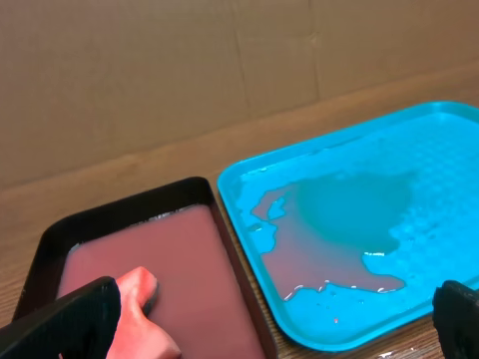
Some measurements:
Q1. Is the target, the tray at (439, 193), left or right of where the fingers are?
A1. right

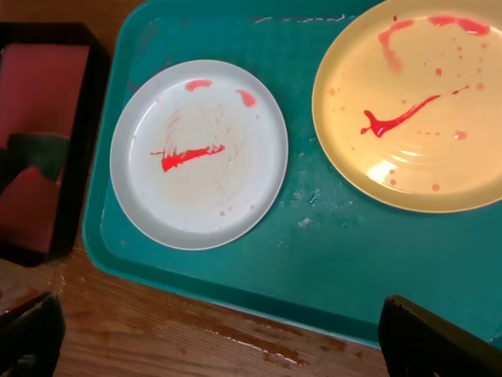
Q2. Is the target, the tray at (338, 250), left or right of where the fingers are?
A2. right

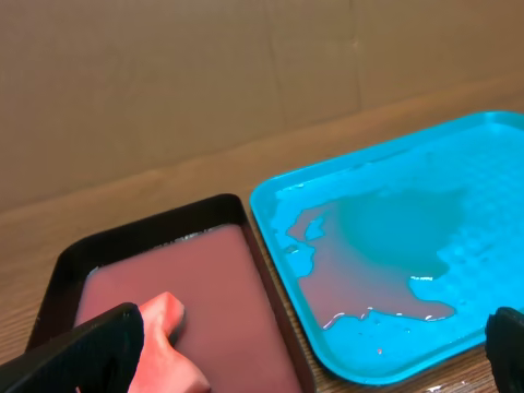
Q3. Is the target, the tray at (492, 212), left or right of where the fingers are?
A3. right

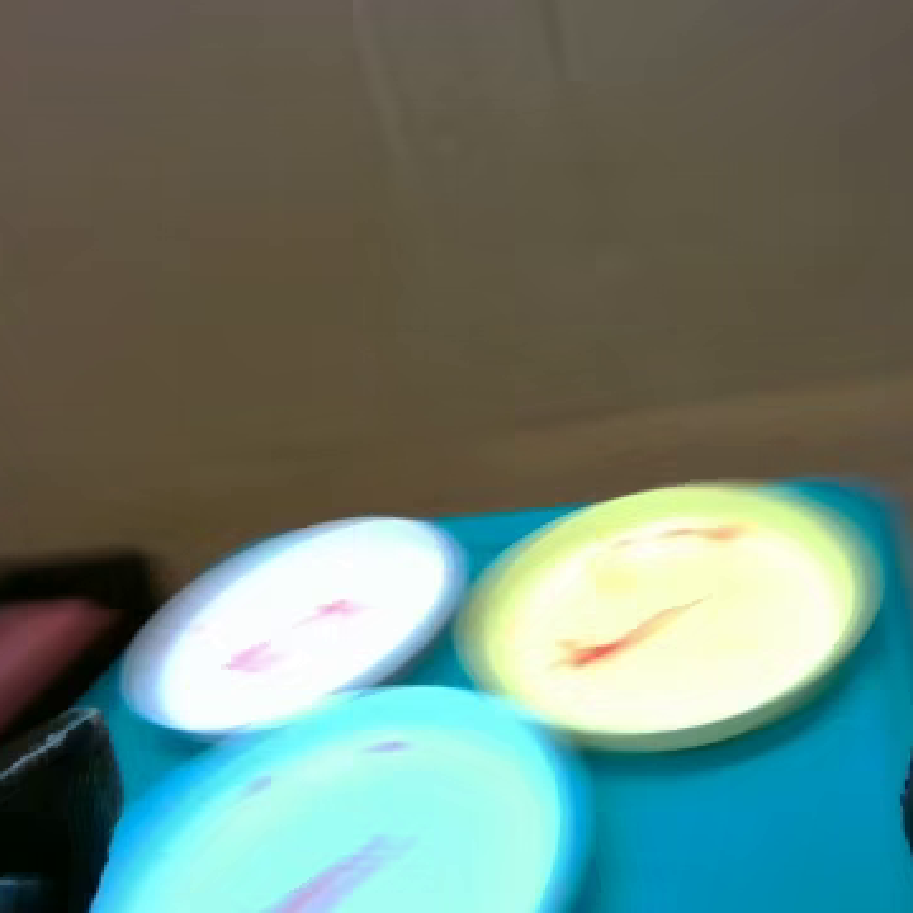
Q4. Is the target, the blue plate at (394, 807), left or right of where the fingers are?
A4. left

